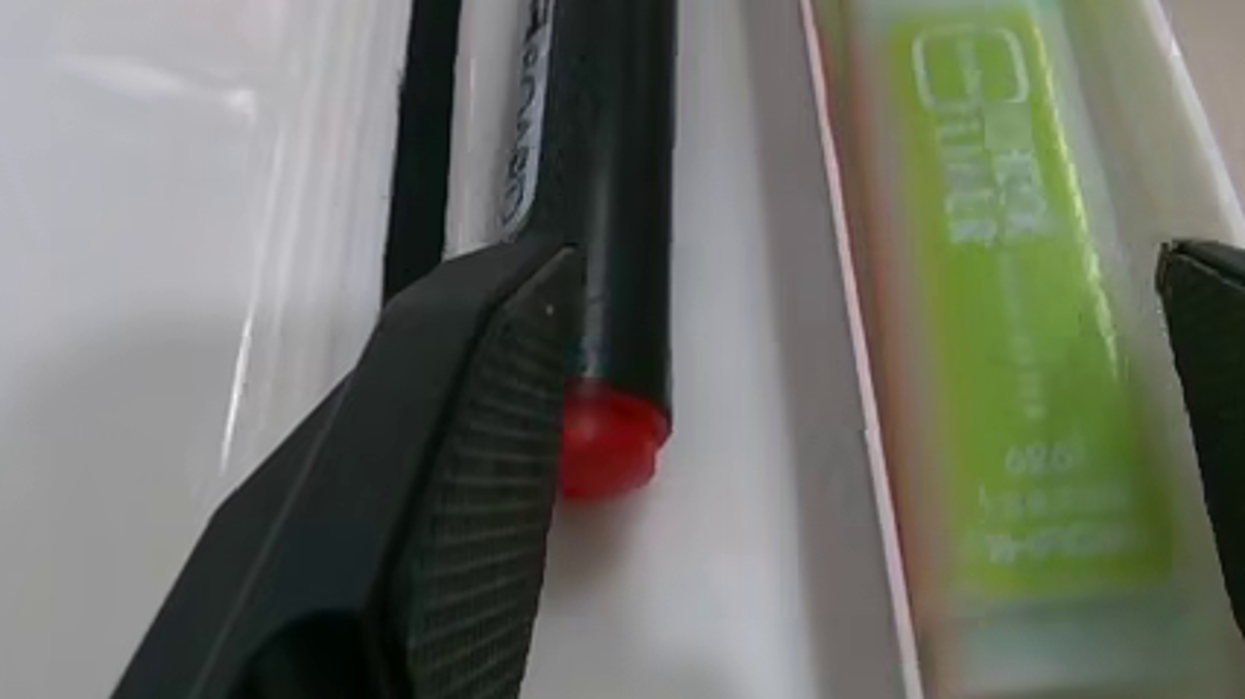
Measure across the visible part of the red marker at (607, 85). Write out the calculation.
Actual span ≈ 1.7 cm
Edges: (520, 84), (672, 87)
Apparent span = √((672 − 520)² + (87 − 84)²) = 152 px
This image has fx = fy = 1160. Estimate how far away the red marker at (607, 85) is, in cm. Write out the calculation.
Depth = focal length × actual span / apparent span = 1160 × 1.7 / 152 = 13.0 cm
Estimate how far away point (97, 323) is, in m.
0.100
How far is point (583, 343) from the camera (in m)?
0.109
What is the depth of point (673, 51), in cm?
13.8
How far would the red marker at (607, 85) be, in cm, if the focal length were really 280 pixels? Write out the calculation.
Depth = focal length × actual span / apparent span = 280 × 1.7 / 152 = 3.1 cm
